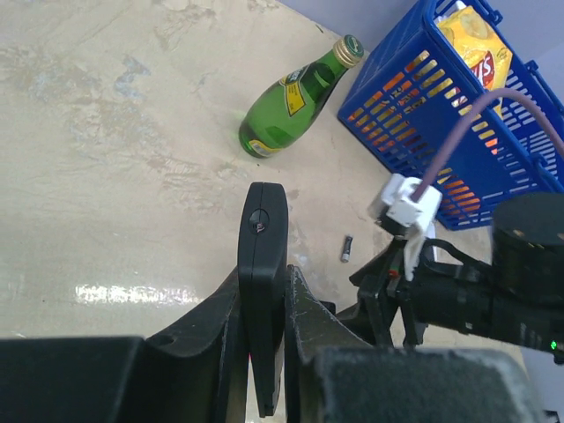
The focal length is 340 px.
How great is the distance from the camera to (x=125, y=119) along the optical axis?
367 mm

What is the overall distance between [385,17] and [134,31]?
0.467 m

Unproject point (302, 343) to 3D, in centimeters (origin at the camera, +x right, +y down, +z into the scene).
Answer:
(0.3, 2.6, 6.9)

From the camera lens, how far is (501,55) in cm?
50.2

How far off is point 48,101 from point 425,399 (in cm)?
40.5

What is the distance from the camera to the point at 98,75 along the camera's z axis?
1.199 feet

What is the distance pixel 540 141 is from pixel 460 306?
0.569m

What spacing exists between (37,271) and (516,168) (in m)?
0.595

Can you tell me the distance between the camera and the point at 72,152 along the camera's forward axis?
0.325 m

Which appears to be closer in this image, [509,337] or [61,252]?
[509,337]

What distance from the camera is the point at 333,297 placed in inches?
17.79

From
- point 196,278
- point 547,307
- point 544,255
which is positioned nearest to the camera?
point 544,255

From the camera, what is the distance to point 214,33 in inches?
19.06

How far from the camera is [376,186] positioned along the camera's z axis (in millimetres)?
582

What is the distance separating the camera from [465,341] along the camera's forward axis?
58.9cm

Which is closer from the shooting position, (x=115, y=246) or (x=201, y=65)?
(x=115, y=246)

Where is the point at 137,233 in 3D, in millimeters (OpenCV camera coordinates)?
(-148, 19, 336)

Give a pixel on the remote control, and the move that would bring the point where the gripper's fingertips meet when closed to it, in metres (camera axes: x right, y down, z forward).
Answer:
[263,263], offset (0.002, -0.011, -0.059)
